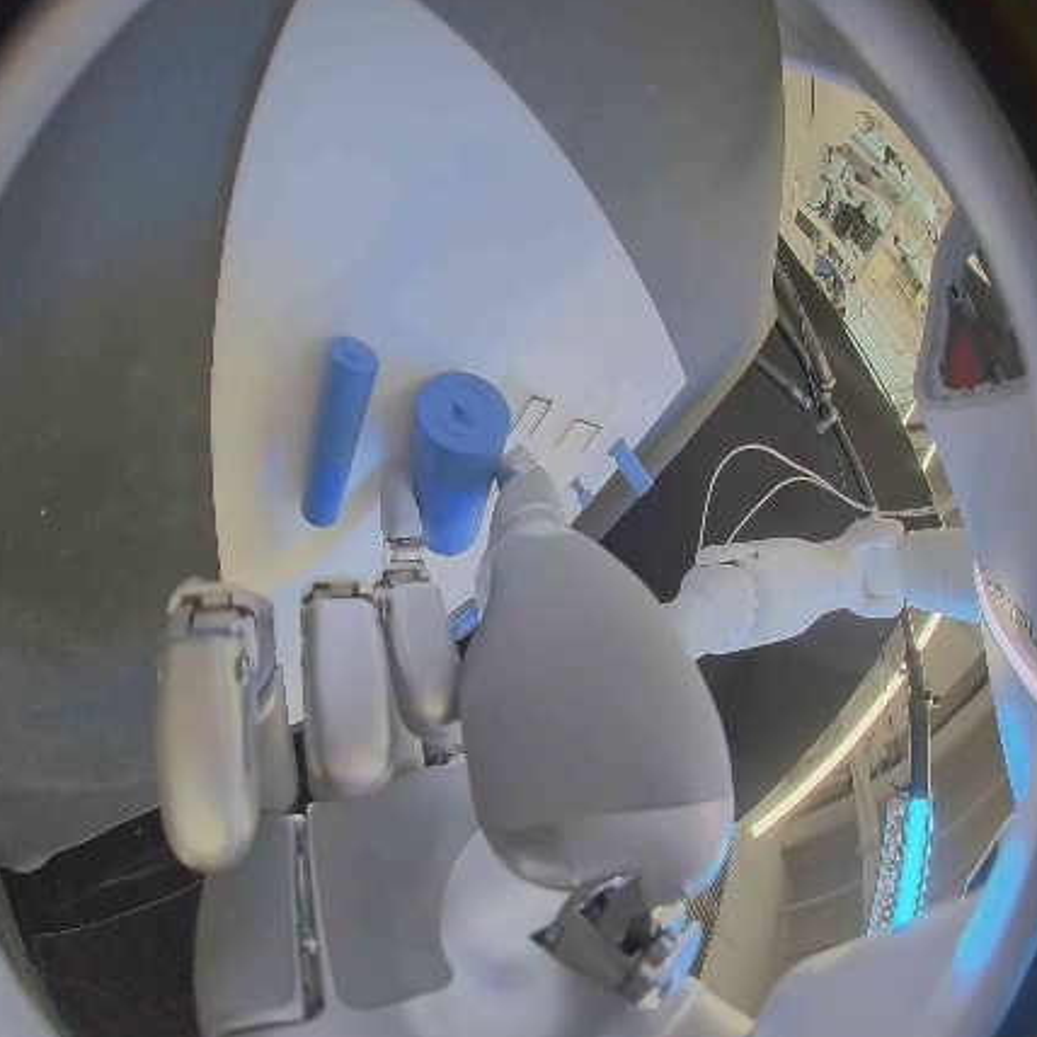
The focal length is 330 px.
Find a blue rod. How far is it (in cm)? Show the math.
Position in the image: (337, 430)
Endpoints: (323, 527), (355, 341)
Apparent size = √((355 - 323)² + (527 - 341)²) = 189 px
Actual size ≈ 4.9 cm
Distance = focal length × actual size / apparent size = 330 × 4.9 / 189 = 8.6 cm
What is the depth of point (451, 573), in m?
0.264
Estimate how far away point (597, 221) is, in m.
0.087
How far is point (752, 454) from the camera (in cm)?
52.8
